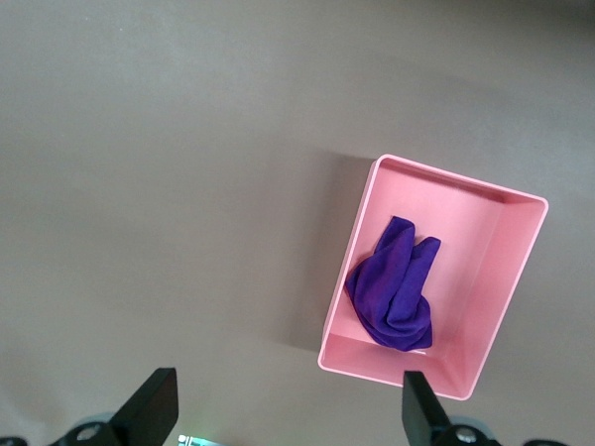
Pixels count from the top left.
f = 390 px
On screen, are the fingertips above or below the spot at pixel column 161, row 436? above
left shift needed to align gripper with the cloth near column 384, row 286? no
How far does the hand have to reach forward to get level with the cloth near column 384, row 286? 41.6 centimeters
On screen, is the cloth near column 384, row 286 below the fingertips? no
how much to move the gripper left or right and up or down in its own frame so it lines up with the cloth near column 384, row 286 11.3 centimeters to the right, 6.1 centimeters down
